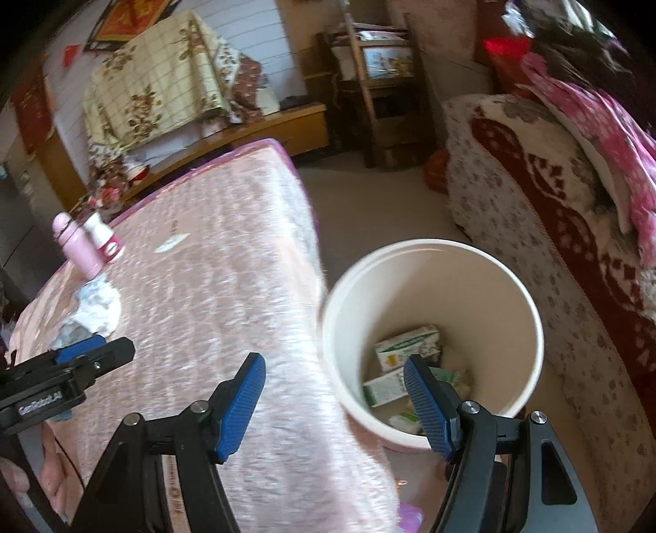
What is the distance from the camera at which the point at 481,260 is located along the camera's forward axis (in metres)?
0.295

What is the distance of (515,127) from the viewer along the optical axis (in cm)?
34.2

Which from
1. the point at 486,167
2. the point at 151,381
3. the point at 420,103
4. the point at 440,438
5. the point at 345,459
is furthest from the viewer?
the point at 420,103

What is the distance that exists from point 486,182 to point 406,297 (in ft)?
1.410

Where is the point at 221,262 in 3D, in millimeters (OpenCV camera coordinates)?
(-123, -29, 262)

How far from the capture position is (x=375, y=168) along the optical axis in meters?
1.275

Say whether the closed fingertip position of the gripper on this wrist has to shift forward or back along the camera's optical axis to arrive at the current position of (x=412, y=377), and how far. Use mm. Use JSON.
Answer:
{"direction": "back", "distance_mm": 28}

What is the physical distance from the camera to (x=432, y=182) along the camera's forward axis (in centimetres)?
101.3

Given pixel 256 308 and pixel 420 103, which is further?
pixel 420 103

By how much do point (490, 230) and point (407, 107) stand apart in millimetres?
928

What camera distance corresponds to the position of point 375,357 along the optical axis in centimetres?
45.8

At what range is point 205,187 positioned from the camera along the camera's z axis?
1.477ft

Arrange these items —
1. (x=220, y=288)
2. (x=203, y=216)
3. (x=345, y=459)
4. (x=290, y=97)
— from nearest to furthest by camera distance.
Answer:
(x=345, y=459) → (x=220, y=288) → (x=203, y=216) → (x=290, y=97)

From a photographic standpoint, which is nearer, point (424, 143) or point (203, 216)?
point (203, 216)

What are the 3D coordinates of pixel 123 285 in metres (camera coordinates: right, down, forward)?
(-0.326, -0.005, 0.295)

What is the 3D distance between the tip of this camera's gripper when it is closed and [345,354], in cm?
21.0

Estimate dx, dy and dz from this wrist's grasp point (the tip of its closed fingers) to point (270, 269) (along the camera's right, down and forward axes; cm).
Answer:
(-6.0, -5.5, 10.6)

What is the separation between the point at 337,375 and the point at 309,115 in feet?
4.366

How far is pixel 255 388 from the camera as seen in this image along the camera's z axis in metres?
0.101

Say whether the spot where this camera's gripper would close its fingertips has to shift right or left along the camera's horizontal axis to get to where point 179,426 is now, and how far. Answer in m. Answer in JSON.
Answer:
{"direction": "left", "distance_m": 0.049}

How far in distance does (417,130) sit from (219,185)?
3.641ft

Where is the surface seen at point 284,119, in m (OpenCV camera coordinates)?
(-0.251, -0.893, 1.096)

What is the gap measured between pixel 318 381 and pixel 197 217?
34.1 cm

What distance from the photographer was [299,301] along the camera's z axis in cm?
21.3

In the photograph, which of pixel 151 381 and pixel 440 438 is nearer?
pixel 440 438

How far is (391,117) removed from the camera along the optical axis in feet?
3.324

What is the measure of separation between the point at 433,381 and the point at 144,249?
463 millimetres
